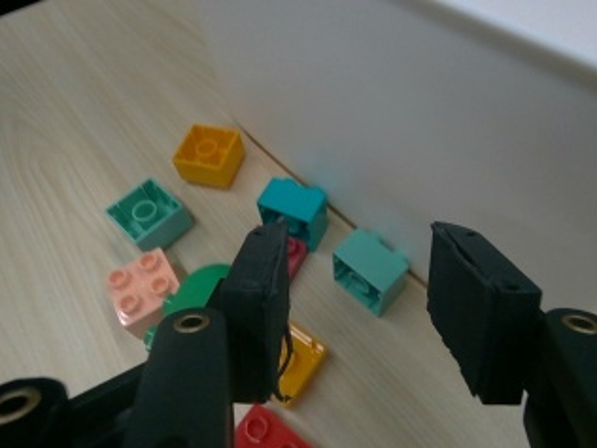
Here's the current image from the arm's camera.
Teleop here, how wide is the orange brick at (210, 155) so I can set the jaws, in centimetres?
3.8 cm
please estimate depth for the red brick at (269, 435)
I need it in centimetres.
16.0 cm
Depth reading at the darker teal brick at (291, 210), in centimetres?
20.8 cm
distance from the darker teal brick at (291, 210) to the orange brick at (210, 155), in centimetres?
7.3 cm
how far is it the light teal brick at (373, 271) to the pink brick at (140, 284)
I need it in centimetres.
11.4 cm
The green brick at (150, 212) and the red brick at (269, 435): distance, in centimetres?
13.8 cm
